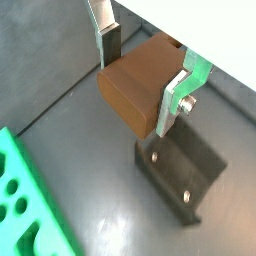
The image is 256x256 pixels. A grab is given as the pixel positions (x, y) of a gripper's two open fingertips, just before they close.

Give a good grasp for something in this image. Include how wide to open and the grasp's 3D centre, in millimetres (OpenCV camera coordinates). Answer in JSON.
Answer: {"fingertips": [[153, 196], [165, 179]], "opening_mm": 31, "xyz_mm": [58, 74, 262]}

